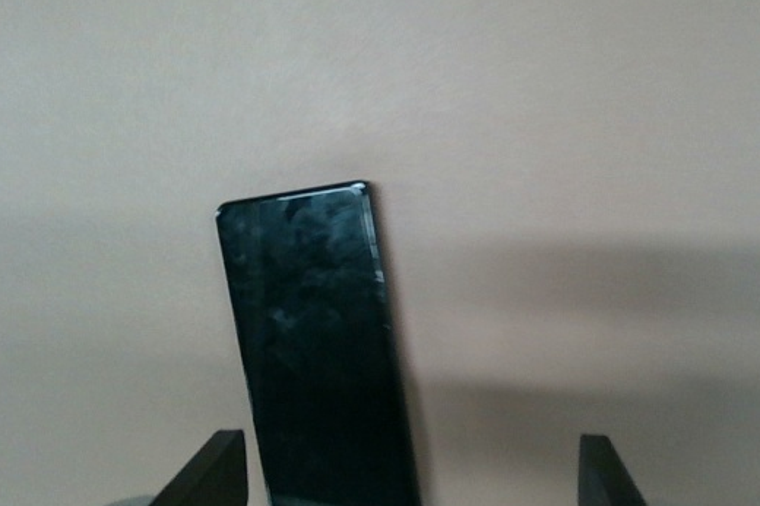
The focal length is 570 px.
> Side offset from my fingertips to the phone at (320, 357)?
49 mm left
